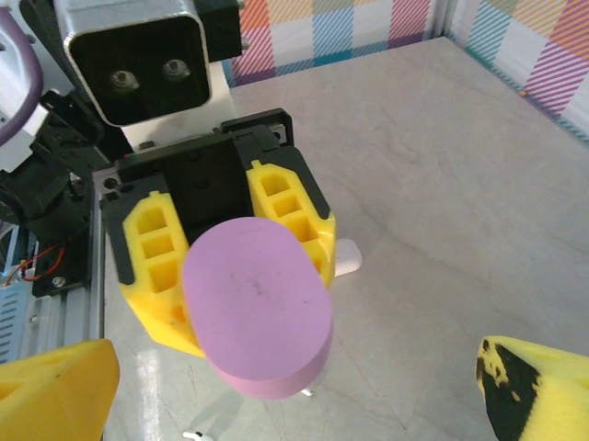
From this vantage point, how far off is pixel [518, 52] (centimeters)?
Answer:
63.1
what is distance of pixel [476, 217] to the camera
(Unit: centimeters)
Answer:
47.2
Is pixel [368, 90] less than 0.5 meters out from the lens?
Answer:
Nope.
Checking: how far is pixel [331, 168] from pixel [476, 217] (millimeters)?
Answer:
210
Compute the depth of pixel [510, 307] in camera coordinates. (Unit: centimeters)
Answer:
39.5
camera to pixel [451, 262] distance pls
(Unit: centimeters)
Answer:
43.5
